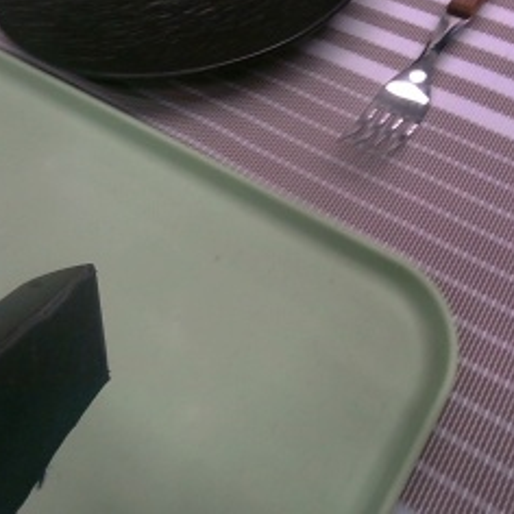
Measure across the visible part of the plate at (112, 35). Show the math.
Actual size ≈ 14.4 cm
Edges: (7, 35), (303, 35)
Size in the image = 303 − 7 = 296 px
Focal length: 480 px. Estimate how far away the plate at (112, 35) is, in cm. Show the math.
Distance from the camera = focal length × actual size / size in the image = 480 × 14.4 / 296 = 23.4 cm
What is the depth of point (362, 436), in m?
0.15
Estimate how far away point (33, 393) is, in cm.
6.8
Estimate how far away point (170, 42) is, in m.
0.23
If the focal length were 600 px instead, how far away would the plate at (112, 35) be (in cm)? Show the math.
Distance from the camera = focal length × actual size / size in the image = 600 × 14.4 / 296 = 29.2 cm
